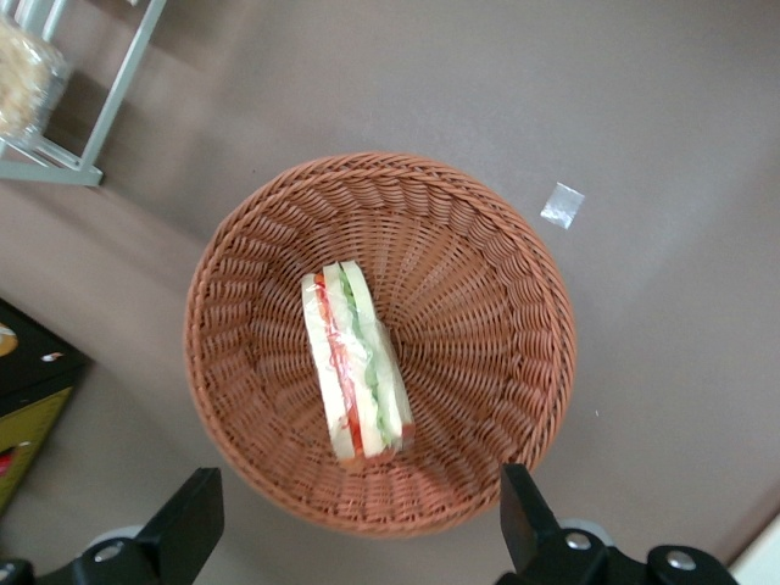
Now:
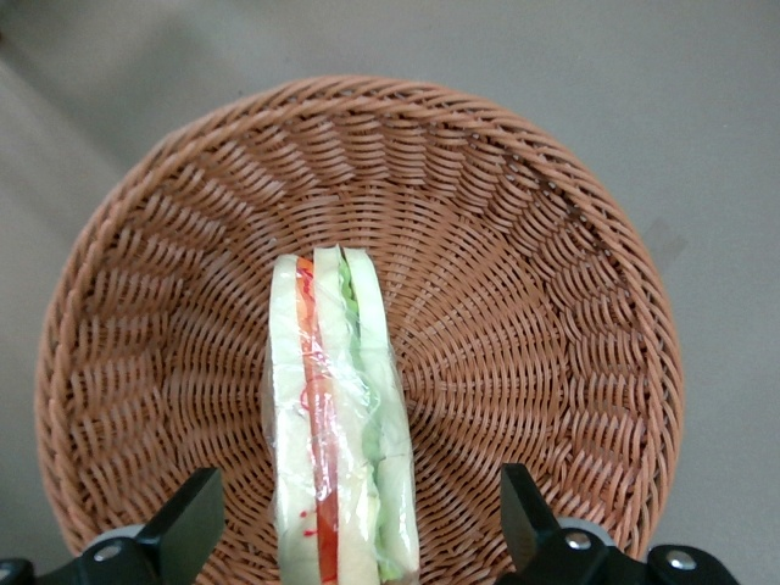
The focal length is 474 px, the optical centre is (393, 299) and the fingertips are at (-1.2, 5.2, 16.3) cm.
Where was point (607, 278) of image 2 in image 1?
[524, 269]
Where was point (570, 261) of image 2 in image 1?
[505, 254]
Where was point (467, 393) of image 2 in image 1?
[442, 335]
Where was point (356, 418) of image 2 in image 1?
[360, 366]
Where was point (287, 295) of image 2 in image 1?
[311, 301]
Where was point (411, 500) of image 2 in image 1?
[398, 403]
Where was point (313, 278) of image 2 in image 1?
[325, 287]
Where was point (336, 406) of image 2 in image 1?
[349, 361]
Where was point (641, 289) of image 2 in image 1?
[543, 279]
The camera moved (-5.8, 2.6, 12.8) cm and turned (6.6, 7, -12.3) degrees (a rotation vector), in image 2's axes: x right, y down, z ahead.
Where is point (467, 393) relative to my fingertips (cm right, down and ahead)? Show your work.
Match in image 1: (442, 335)
Lens distortion: small
With the camera's turn undone = (442, 335) rotated by (-6.6, -7, 12.3) degrees = (370, 394)
Shift in x = 370 - 467 = -97 px
Pixels from centre = 370 - 393 = -23 px
Depth = (focal length × move right - pixels from centre × move ahead) / shift = (474 × (-5.8) - (-23) × 12.8) / (-97) = (-2749.2 - (-294.4)) / (-97) = -2454.8 / (-97) = 25.3 cm
Right of the camera = (x - centre x) × depth / focal length = (467 - 393) × 25.3 / 474 = 3.9 cm
Down from the camera = (y - centre y) × depth / focal length = (393 - 299) × 25.3 / 474 = 5.0 cm
Offset = (right, down, depth) - fingertips = (3.9, 5.0, 25.3) - (-1.2, 5.2, 16.3) = (5.1, -0.2, 9.0) cm
Between the fingers? no
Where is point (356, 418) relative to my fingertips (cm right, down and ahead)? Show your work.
Match in image 1: (360, 366)
Lens distortion: small
With the camera's turn undone = (360, 366) rotated by (-6.6, -7, 12.3) degrees = (280, 409)
Shift in x = 280 - 356 = -76 px
Pixels from centre = 280 - 393 = -113 px
Depth = (focal length × move right - pixels from centre × move ahead) / shift = (474 × (-5.8) - (-113) × 12.8) / (-76) = (-2749.2 - (-1446.4)) / (-76) = -1302.8 / (-76) = 17.1 cm
Right of the camera = (x - centre x) × depth / focal length = (356 - 393) × 17.1 / 474 = -1.3 cm
Down from the camera = (y - centre y) × depth / focal length = (418 - 299) × 17.1 / 474 = 4.3 cm
Offset = (right, down, depth) - fingertips = (-1.3, 4.3, 17.1) - (-1.2, 5.2, 16.3) = (-0.1, -0.9, 0.8) cm
Between the fingers? maybe
